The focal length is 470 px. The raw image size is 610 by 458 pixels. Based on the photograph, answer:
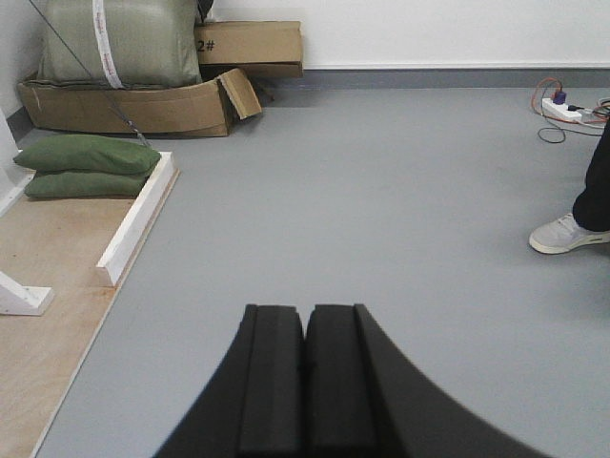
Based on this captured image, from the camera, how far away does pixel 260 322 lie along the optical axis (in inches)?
4.85

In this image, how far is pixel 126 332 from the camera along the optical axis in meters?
1.270

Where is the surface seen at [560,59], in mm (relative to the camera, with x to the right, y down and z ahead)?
(1301, -784, 2430)

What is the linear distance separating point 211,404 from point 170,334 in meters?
1.246

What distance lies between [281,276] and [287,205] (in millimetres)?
365

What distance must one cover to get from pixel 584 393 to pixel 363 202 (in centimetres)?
88.4

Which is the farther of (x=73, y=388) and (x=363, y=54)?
(x=363, y=54)

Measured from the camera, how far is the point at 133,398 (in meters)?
1.113

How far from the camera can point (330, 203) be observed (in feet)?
5.655

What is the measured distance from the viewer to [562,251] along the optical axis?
1470 millimetres

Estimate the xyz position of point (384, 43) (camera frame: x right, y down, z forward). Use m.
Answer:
(0.406, -0.868, 2.424)

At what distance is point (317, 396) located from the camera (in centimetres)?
10.3

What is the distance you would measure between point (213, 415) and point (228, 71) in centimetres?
227.8

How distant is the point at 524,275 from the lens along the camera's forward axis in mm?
1409

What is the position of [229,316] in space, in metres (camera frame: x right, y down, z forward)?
(-0.207, 0.282, 1.304)

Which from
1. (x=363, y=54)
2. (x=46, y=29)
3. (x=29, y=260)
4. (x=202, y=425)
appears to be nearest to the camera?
(x=202, y=425)

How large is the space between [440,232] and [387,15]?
50.77 inches

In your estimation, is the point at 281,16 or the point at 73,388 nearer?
the point at 73,388

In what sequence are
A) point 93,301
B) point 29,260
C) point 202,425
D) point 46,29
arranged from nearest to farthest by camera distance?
point 202,425 → point 93,301 → point 29,260 → point 46,29

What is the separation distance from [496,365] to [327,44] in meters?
1.819

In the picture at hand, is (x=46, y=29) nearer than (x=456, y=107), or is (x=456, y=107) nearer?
(x=46, y=29)

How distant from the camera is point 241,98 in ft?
6.968

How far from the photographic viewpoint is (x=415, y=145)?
2052 mm
